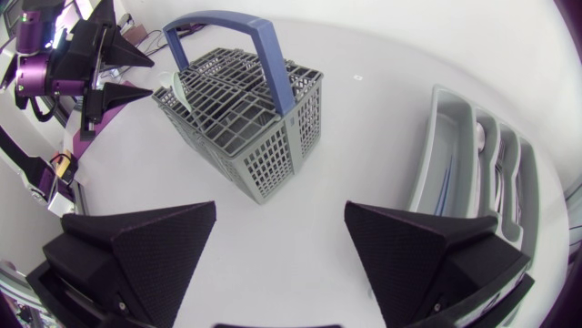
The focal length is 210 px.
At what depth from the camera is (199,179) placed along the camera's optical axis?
1.021 feet

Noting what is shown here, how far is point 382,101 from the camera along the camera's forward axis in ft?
1.161

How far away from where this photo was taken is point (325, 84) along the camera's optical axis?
403mm

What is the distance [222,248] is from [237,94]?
19.3cm

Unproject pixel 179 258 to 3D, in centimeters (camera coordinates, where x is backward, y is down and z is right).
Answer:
(-6.5, 4.0, -3.9)

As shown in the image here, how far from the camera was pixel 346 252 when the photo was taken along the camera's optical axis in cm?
21.9

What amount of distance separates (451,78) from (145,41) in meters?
1.625

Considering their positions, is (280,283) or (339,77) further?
(339,77)

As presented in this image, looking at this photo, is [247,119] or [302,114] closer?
[247,119]

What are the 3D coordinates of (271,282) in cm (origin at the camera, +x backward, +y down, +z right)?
(-21.0, 15.2, -1.3)

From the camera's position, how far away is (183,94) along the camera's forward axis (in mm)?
211

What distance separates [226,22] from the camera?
0.139m

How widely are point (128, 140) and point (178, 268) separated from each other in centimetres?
49.1

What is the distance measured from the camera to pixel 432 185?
0.797 feet

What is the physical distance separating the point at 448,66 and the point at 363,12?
0.307 m

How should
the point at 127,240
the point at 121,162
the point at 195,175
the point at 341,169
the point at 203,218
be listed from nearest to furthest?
1. the point at 127,240
2. the point at 203,218
3. the point at 341,169
4. the point at 195,175
5. the point at 121,162

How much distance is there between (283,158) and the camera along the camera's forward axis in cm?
24.3

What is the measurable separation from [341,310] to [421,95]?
41.3cm

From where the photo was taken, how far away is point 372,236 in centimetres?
7.5

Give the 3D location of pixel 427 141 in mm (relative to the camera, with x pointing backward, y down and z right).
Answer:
(-227, -16, 193)

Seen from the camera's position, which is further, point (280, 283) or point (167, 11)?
point (167, 11)

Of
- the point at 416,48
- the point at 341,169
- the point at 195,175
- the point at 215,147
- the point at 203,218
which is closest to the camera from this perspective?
the point at 203,218

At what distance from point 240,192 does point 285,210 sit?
2.76 inches
